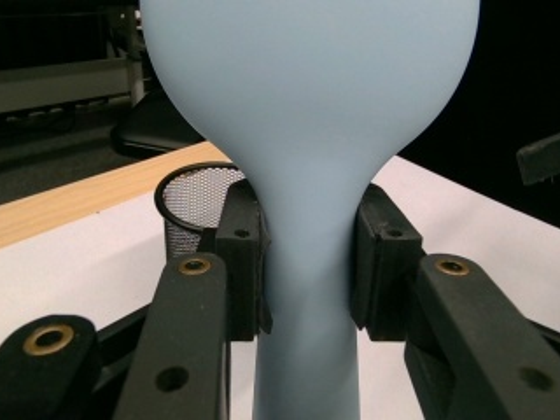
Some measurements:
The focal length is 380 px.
Quick one: depth of point <380, 34>? Roughly is fine. -> Approximately 75 millimeters.
Q: distance between point <35, 172> and point <510, 235>? Roughly is fine. -> Around 1701 millimeters, point to point.
Measure point <79, 109> to point <256, 240>, straight line. Roughly is fine. -> I'd say 2315 millimeters.
Which one is less deep in the scene, point <35, 172> or point <256, 240>? -> Point <256, 240> sits closer.
How much distance separates the camera from point <6, 128>? Roughly is fine. -> 1805 millimeters, roughly.
Is point <510, 235> nearer the camera than point <420, 60>, or is it the reverse? -> Pretty sure it's point <420, 60>.
Checking: how far is point <420, 60> from point <6, 128>? Roughly is fine. -> Looks like 2217 millimeters.
